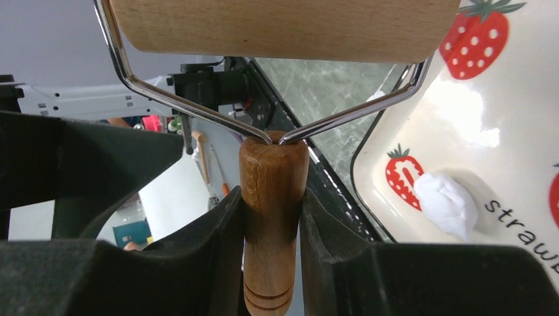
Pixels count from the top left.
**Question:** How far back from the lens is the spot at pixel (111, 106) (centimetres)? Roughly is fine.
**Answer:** 42

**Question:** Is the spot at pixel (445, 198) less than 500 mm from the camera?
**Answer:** yes

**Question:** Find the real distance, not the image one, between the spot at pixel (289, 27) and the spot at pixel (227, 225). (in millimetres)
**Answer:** 62

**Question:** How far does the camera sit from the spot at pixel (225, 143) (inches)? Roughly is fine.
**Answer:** 29

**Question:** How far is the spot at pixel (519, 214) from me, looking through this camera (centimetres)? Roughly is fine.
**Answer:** 22

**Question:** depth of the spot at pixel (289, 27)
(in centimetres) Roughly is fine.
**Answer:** 8

